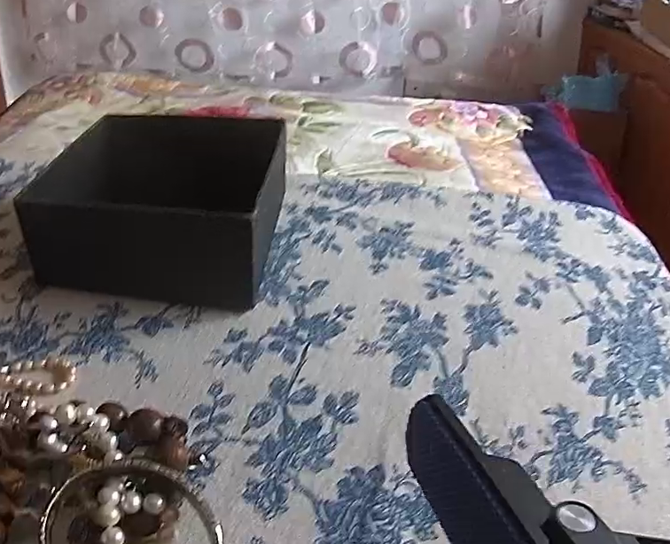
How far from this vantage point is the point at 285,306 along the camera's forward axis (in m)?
0.282

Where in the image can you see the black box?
(154, 206)

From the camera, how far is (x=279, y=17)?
76.58 inches

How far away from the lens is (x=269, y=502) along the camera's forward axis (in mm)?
190

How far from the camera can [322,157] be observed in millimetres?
1117

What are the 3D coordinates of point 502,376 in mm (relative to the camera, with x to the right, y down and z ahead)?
(82, 50, 253)

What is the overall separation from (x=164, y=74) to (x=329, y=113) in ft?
3.599

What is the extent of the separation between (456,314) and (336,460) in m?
0.114

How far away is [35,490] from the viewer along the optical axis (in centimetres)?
16.2

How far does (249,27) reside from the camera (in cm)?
196.3

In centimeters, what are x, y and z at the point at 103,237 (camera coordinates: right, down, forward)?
(-11.3, -1.7, 25.1)

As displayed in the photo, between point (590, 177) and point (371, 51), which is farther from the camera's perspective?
point (371, 51)

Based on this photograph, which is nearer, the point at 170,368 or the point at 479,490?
the point at 479,490

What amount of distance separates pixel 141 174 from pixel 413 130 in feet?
3.273

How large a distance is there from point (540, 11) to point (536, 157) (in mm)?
1074

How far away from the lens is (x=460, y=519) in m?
0.089

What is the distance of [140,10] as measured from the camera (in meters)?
1.896

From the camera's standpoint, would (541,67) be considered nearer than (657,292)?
No
